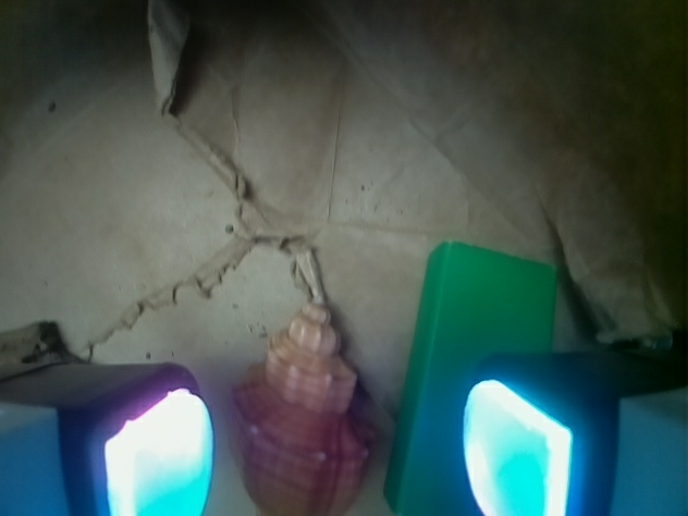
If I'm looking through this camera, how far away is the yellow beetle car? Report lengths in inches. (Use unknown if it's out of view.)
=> unknown
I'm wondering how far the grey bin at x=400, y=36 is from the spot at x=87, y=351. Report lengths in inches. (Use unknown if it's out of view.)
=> unknown
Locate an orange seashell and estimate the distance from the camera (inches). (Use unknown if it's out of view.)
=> x=304, y=426, 3.0 in
